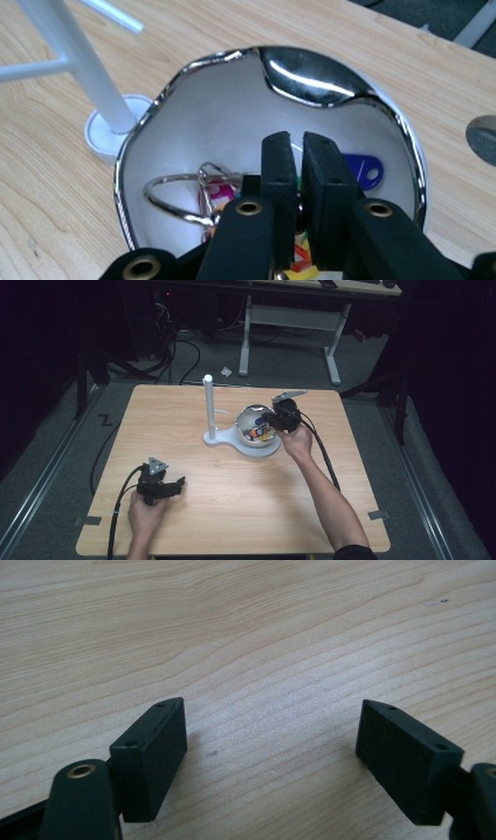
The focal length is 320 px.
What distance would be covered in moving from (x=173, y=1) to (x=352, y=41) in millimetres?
199

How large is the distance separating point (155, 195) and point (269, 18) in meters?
0.236

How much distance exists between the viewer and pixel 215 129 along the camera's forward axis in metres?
0.179

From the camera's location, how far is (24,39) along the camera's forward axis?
0.346 metres

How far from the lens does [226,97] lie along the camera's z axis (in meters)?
0.168

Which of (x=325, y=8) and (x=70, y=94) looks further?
(x=325, y=8)

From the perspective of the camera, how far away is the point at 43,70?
17.4 cm

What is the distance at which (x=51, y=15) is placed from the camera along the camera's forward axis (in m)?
0.167

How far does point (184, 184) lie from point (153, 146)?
3.0 cm

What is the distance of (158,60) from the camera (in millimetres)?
311

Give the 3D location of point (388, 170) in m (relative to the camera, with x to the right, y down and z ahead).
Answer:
(0.070, 0.015, 0.153)

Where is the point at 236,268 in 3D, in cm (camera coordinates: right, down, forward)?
(-0.2, 2.3, 5.5)

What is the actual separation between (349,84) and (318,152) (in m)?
0.036

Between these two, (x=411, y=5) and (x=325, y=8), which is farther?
(x=411, y=5)

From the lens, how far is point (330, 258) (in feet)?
0.261

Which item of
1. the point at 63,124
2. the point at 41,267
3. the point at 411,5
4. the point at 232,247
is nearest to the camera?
the point at 232,247

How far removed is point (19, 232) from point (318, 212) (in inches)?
9.26

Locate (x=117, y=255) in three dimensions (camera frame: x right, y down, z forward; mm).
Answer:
(-85, 76, 210)

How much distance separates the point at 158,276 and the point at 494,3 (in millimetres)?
1608

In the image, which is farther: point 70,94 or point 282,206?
point 70,94

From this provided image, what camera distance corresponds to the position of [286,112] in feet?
0.580

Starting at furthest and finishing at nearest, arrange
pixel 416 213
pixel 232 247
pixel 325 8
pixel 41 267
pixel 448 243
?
pixel 325 8, pixel 41 267, pixel 448 243, pixel 416 213, pixel 232 247

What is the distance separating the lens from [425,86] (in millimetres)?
259
